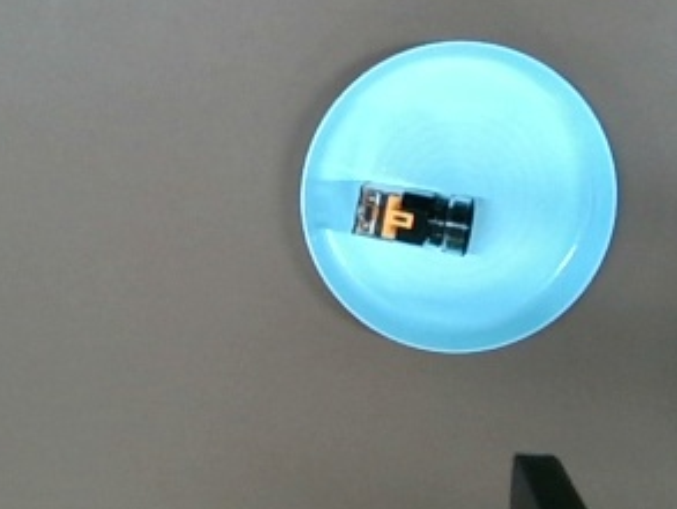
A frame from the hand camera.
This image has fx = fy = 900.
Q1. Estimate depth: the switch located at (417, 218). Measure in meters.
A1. 0.512m

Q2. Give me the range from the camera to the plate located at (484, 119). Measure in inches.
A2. 21.1in

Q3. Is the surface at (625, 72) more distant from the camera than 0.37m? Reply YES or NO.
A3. YES

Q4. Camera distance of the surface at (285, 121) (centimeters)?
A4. 54.1cm

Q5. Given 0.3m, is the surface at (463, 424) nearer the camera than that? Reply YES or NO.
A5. NO

